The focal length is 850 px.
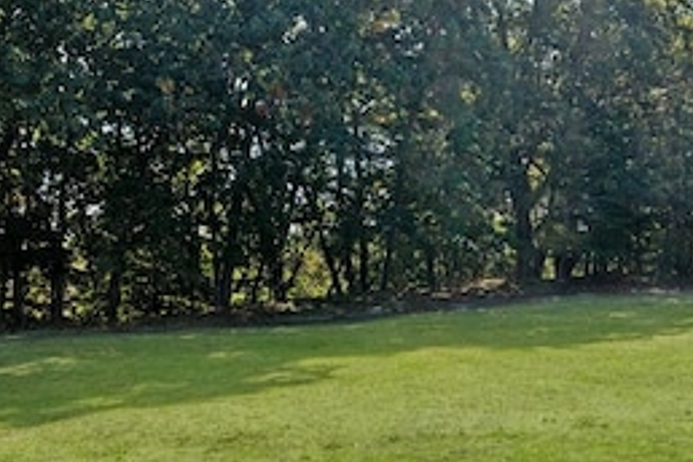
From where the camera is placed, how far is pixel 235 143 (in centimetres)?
1637

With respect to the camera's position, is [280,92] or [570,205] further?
[570,205]

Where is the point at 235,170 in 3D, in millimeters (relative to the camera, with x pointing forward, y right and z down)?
(16344, -2010, -1132)

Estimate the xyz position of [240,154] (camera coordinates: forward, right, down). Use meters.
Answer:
(16.36, -1.91, -1.44)

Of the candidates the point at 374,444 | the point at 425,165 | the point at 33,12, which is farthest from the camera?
the point at 425,165

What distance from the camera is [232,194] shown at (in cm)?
1651

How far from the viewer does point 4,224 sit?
15181mm

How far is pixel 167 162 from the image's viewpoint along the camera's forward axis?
16.3 m

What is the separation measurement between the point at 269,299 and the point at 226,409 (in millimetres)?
10737

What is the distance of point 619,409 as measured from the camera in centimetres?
639

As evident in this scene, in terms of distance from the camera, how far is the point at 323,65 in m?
15.4

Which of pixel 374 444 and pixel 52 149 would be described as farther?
pixel 52 149

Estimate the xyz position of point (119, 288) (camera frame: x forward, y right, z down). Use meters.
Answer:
(15.96, -3.99, 1.04)

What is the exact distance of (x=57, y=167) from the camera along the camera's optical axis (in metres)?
15.4

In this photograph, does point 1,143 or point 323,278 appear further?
point 323,278

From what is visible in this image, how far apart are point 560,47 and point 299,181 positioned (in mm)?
6957

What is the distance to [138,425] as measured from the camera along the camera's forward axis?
6.58m

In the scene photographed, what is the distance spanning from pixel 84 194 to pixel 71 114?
243 cm

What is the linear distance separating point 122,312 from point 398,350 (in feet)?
25.2

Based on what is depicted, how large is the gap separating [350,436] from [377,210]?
11.9 m

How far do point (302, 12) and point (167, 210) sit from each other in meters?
4.28

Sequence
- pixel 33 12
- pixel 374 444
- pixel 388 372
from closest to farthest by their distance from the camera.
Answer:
1. pixel 374 444
2. pixel 388 372
3. pixel 33 12

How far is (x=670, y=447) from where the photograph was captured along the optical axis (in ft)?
17.3
